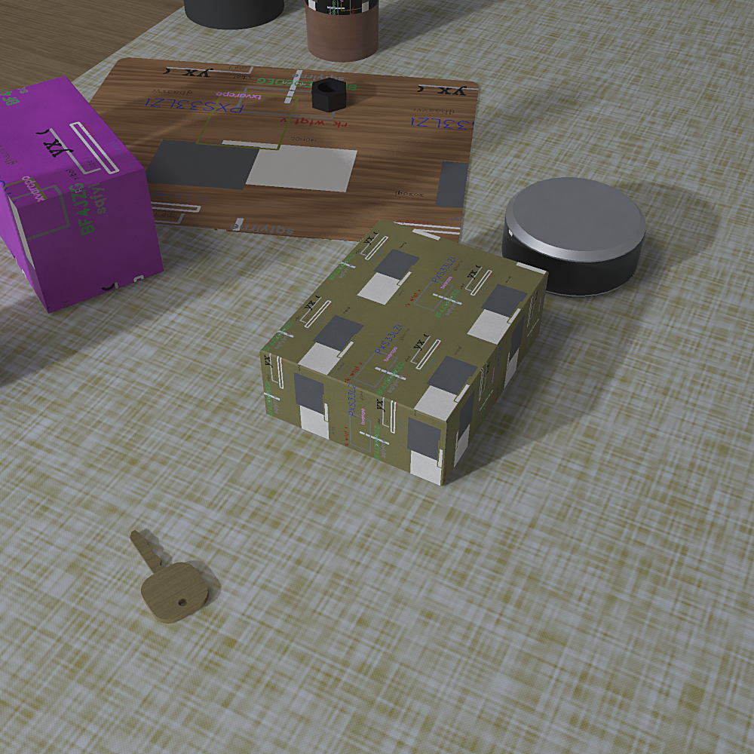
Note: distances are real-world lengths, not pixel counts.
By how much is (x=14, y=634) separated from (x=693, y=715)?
11.54 inches

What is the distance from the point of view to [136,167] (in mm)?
566

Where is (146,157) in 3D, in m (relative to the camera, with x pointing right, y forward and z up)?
(-0.164, 0.712, 0.156)

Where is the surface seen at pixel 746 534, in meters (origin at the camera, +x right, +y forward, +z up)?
(0.177, 0.480, -0.075)

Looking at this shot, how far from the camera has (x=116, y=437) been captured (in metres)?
0.523

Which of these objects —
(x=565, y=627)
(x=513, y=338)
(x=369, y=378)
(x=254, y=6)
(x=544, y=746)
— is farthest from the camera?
(x=254, y=6)

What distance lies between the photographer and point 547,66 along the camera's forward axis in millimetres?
813

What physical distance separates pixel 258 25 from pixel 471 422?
50.4 cm

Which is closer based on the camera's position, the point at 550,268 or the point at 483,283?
the point at 483,283

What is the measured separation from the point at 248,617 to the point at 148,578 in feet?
0.166

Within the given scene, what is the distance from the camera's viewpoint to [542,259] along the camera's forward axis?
1.933 ft

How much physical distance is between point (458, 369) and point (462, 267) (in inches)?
3.18

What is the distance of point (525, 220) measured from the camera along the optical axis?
0.602m

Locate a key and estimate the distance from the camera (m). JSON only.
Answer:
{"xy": [170, 586], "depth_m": 0.455}

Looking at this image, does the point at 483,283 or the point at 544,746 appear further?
the point at 483,283

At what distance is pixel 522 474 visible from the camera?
1.661 feet

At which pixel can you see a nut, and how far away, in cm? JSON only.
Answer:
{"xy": [329, 95], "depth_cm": 74.9}

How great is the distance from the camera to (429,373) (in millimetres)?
491

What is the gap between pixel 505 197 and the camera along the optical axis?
0.681 metres
